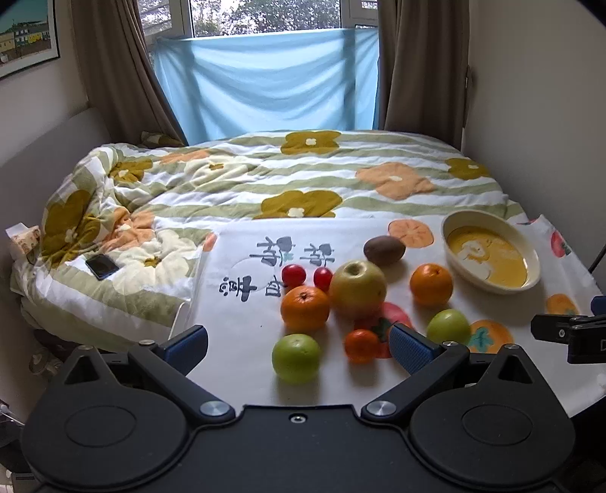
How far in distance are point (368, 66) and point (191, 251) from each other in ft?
4.77

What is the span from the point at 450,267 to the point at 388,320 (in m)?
0.15

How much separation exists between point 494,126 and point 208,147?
144.0cm

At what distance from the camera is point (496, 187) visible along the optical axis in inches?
34.25

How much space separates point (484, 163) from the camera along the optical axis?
1.20m

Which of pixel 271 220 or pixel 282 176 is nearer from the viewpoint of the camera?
pixel 271 220

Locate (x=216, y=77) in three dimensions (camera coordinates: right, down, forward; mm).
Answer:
(-477, -1085, 1348)

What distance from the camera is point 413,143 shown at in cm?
118.9

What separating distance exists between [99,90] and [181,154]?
82.6 cm

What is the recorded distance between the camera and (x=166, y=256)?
76.1 cm

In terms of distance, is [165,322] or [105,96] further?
[105,96]

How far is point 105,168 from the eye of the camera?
2.914 ft

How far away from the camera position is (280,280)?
0.41 meters

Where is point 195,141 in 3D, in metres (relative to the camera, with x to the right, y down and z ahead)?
(-0.664, -0.783, 1.618)

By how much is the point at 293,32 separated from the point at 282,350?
164.5cm

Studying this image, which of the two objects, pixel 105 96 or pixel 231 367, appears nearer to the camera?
pixel 231 367

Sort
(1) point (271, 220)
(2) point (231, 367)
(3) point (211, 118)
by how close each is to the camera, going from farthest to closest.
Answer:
(3) point (211, 118) > (1) point (271, 220) > (2) point (231, 367)

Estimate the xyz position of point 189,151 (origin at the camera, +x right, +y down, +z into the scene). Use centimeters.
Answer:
(-52.6, -54.0, 122.7)

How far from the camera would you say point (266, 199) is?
0.94 meters

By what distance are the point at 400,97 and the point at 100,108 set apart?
1.77 m

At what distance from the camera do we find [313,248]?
1.496ft

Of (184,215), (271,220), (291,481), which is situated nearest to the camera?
(291,481)

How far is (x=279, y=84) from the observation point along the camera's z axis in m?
1.41
